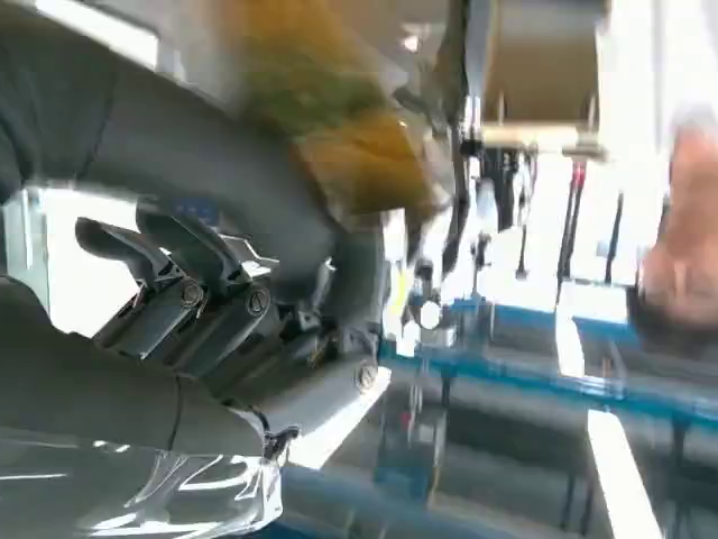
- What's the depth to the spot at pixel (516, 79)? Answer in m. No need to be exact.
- About 2.4m from the camera.
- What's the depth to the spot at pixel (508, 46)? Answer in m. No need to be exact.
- About 2.4m from the camera.
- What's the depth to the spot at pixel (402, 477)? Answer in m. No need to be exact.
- About 2.3m from the camera.
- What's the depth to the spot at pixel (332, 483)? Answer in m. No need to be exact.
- About 2.5m from the camera.
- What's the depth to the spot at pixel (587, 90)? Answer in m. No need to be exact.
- About 2.3m from the camera.
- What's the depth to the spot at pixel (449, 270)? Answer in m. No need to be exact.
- About 2.0m from the camera.
